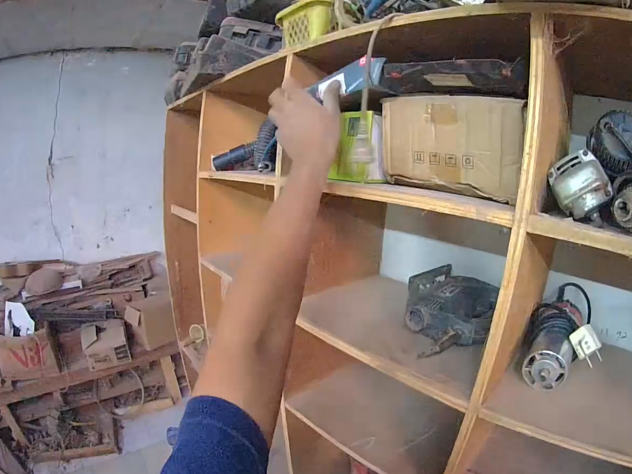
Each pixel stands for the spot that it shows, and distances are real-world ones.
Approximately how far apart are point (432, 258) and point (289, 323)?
46.8cm

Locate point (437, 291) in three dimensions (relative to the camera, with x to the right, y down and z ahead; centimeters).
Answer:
(19.6, 8.8, 50.2)

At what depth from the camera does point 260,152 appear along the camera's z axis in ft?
2.377

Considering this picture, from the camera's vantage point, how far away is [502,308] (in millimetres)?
291

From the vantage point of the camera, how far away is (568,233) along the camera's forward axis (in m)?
0.231

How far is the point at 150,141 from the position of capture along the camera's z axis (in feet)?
7.286

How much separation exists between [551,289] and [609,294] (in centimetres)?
12.2

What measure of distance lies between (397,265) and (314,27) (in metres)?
0.537

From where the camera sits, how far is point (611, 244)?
0.197 metres

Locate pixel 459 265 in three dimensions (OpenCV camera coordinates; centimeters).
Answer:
(29.4, 5.6, 62.7)

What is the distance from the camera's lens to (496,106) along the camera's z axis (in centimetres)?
32.9

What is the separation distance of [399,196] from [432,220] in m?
0.339

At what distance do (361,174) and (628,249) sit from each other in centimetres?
39.6

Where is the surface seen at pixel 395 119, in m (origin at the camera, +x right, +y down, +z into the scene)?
(0.110, -0.172, 0.445)

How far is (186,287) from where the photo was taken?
3.968 ft

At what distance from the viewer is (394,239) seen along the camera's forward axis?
74.2 cm

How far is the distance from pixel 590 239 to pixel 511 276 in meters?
0.091

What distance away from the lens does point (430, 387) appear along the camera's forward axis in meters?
0.373
